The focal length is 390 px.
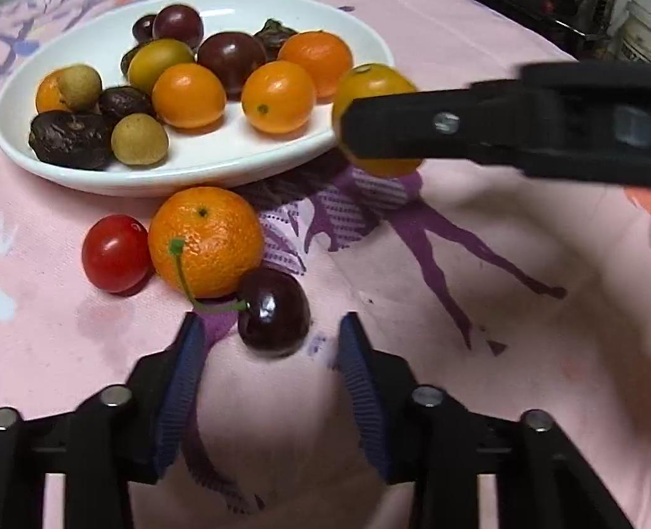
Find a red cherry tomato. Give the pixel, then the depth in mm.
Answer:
[115,253], 127 mm

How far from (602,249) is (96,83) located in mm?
292

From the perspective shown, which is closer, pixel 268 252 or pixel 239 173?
pixel 239 173

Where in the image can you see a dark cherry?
(274, 313)

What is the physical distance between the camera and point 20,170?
0.17 metres

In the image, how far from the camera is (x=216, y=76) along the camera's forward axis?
0.18 metres

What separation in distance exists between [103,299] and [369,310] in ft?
0.35

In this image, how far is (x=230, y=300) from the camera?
0.480 ft

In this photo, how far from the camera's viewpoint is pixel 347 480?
0.370ft

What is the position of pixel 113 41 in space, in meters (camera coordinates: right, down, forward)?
(-0.167, -0.180, 0.240)

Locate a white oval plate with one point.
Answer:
[100, 183]

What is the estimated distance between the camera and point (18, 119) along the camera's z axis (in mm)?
164

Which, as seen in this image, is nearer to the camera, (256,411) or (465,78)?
(256,411)

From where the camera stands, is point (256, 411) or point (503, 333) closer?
point (256, 411)

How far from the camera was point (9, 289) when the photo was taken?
130 millimetres

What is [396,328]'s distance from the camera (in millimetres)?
148

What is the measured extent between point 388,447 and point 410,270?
0.332ft

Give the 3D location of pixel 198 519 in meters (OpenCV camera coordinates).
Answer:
(-0.036, 0.082, 0.099)

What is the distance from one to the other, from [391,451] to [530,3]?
45.04 inches

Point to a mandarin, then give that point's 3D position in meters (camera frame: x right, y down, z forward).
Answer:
[207, 240], at (-0.040, -0.008, 0.128)

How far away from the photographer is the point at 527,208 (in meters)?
0.19
